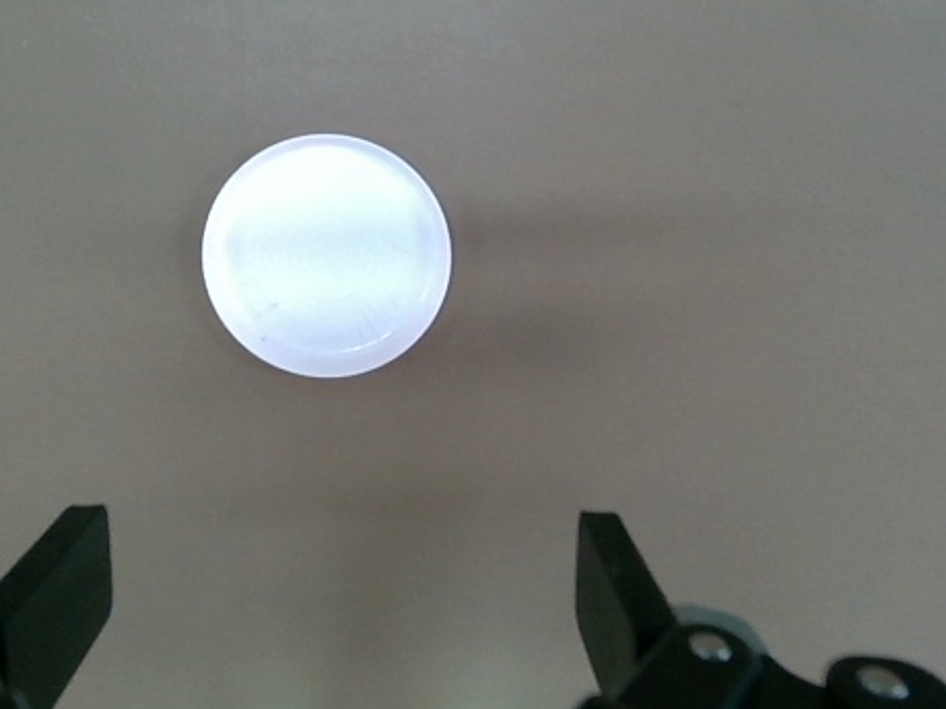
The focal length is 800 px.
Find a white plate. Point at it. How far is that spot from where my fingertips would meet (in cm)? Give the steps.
Where the fingertips would meet: at (350, 530), depth ≈ 16.4 cm
White plate: at (326, 248), depth ≈ 60.6 cm
Ahead = object depth − fingertip depth = 60.6 − 16.4 = 44.2 cm
Right of the fingertips ≈ -4.7 cm
Down from the fingertips ≈ -5.4 cm
Total distance = √(ahead² + right² + down²) = √(44.2² + (-4.7)² + (-5.4)²) = 44.8 cm
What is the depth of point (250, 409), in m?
0.632
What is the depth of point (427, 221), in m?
0.596
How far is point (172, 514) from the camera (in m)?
0.646
